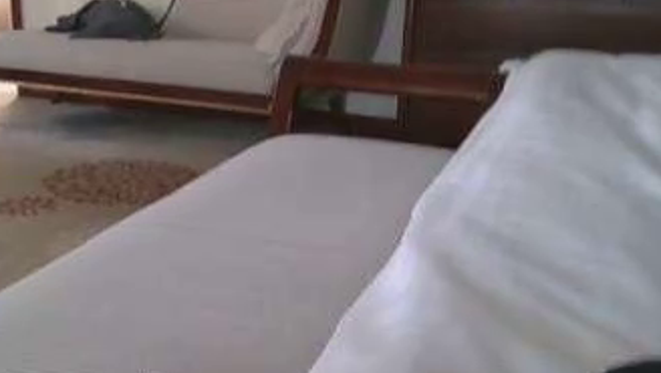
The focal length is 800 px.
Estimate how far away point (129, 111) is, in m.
3.953
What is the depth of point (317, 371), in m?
0.380
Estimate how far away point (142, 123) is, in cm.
374.8
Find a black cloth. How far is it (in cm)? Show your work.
Position in the image: (105, 17)
Edges: (65, 16), (154, 19)
Size in pixels = sqrt((154 - 65)**2 + (19 - 16)**2) = 89 px
Real size ~ 43.2 cm
Depth = focal length * real size / size in pixels = 800 * 43.2 / 89 = 388.3 cm
